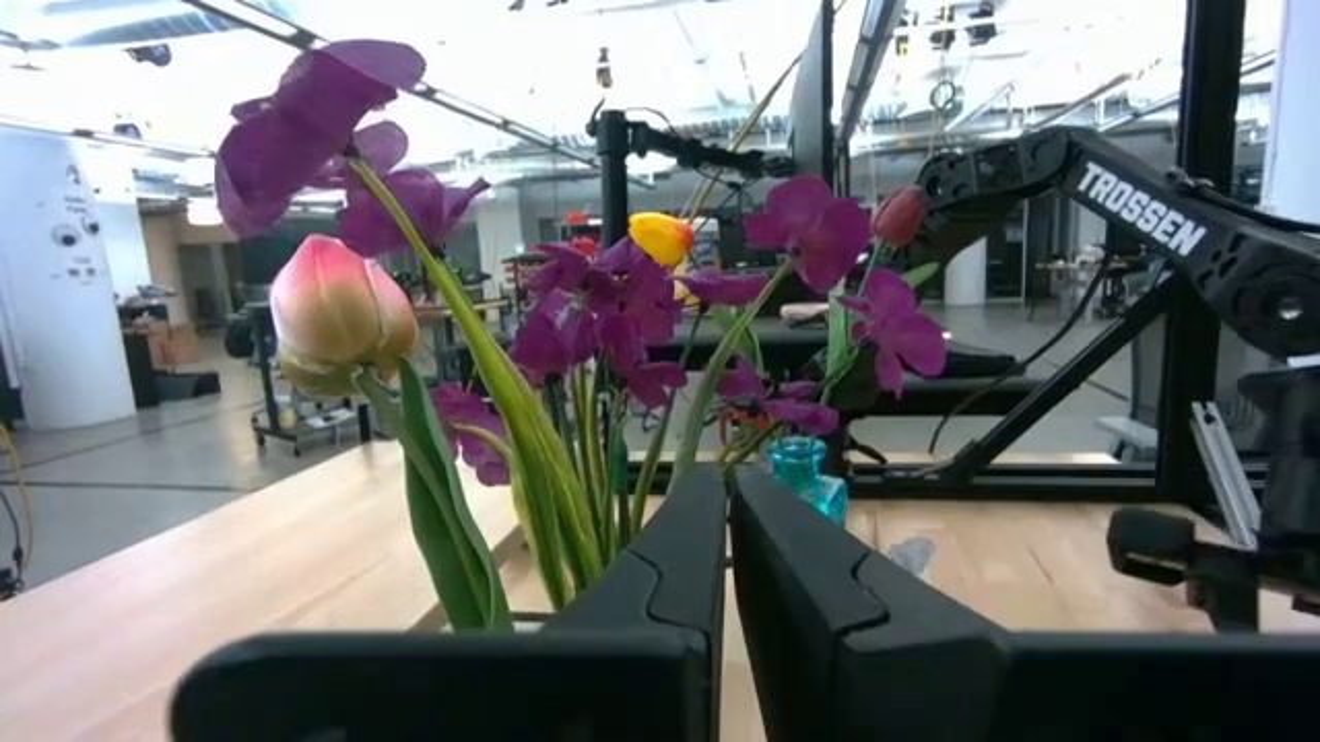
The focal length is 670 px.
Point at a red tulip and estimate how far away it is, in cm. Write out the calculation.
Pixel: (900, 213)
Opposite edges: (880, 237), (923, 193)
Size in the image = sqrt((923 - 880)^2 + (237 - 193)^2) = 62 px
True size: about 4.9 cm
Distance from the camera = focal length * true size / size in the image = 670 * 4.9 / 62 = 53.0 cm
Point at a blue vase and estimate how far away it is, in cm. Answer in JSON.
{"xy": [795, 452], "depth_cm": 54.7}
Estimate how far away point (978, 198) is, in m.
0.53
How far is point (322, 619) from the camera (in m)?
0.52
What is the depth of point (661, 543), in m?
0.08
